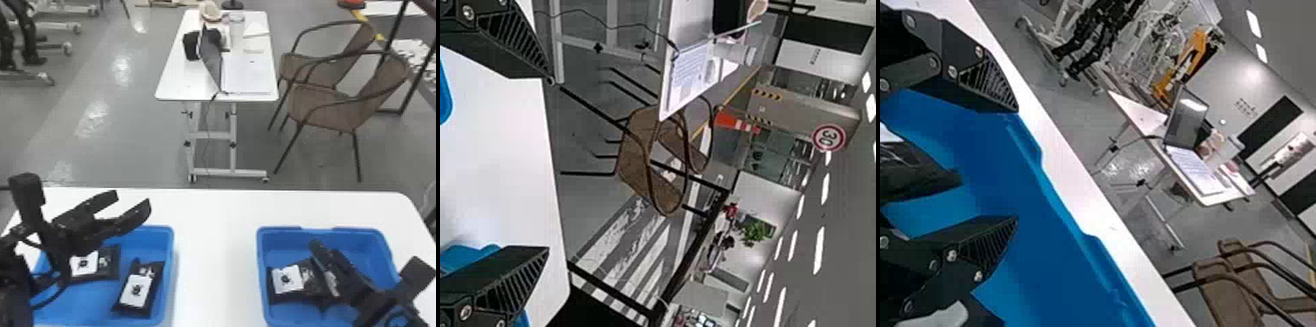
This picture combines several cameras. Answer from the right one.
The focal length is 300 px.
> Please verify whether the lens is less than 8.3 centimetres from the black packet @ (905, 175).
Nope.
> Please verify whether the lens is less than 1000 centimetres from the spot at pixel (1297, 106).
Yep.
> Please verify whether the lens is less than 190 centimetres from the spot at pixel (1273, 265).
Yep.
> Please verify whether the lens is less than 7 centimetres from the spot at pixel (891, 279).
Nope.
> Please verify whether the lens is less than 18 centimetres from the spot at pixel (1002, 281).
Nope.
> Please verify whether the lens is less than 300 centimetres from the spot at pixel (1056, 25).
Nope.
